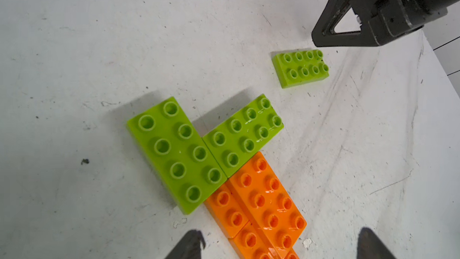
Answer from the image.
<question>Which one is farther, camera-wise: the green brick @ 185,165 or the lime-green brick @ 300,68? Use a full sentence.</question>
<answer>In this photo, of the green brick @ 185,165 and the lime-green brick @ 300,68, the more distant one is the lime-green brick.</answer>
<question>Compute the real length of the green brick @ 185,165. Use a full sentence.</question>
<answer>The longest side of the green brick @ 185,165 is approximately 6.2 centimeters.</answer>
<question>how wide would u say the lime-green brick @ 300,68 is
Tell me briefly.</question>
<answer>The lime-green brick @ 300,68 is roughly 3.3 centimeters across.</answer>
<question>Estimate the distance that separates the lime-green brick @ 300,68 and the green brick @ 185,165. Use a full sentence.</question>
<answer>The lime-green brick @ 300,68 and the green brick @ 185,165 sit about 14.6 centimeters from each other.</answer>
